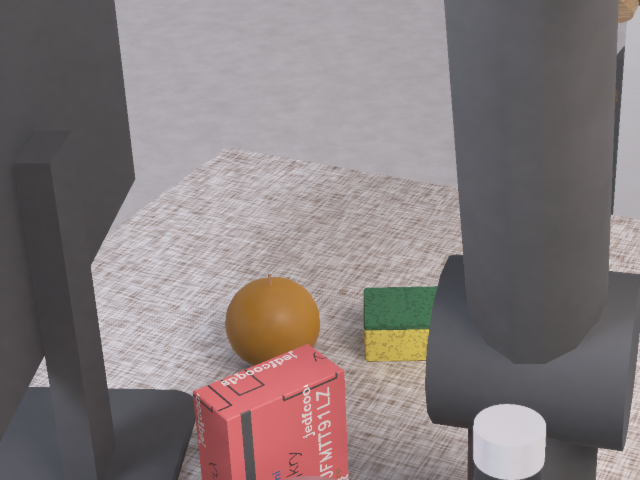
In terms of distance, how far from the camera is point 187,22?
15.220 feet

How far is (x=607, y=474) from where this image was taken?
0.99 metres

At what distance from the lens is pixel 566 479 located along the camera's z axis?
80.5 cm

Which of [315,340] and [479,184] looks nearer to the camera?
[479,184]

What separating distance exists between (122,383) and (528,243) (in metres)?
0.54

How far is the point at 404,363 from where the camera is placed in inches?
44.75

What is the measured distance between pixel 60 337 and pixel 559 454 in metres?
0.36

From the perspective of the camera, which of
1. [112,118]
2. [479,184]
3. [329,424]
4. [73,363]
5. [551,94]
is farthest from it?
[112,118]

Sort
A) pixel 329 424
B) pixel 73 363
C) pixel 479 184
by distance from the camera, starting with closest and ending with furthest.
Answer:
pixel 479 184, pixel 329 424, pixel 73 363

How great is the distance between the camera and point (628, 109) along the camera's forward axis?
6.528ft

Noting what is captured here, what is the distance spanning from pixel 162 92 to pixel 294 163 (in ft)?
8.48

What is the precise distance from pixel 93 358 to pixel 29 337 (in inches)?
2.94

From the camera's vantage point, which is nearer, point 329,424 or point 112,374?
point 329,424

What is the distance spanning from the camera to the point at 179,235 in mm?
1370

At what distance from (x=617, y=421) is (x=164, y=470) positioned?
39.0cm

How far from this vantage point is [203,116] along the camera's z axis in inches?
151.52

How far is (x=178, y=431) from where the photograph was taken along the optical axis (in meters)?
1.04

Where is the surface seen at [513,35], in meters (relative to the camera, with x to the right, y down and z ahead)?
(0.088, -0.093, 0.592)

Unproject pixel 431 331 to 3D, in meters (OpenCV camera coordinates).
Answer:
(0.066, 0.054, 0.771)

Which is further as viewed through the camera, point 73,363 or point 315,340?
point 315,340

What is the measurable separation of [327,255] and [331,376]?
51.4 centimetres

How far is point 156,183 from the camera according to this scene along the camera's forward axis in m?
3.45

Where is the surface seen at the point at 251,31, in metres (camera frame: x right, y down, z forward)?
(-0.237, -0.722, 4.522)
